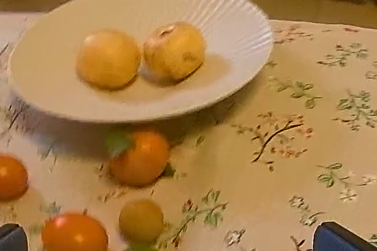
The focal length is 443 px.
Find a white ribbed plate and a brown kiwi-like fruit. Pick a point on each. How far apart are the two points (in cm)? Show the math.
White ribbed plate: pixel (55, 83), depth: about 33.2 cm
Brown kiwi-like fruit: pixel (141, 221), depth: about 23.9 cm
Offset in the image plane: about 11.2 cm
Depth offset = 33.2 - 23.9 = 9.3 cm
Distance = sqrt(offset in the image plane^2 + depth offset^2) = sqrt(11.2^2 + 9.3^2) = 14.6 cm
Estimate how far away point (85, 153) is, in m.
0.308
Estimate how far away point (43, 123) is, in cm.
33.5
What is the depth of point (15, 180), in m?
0.274
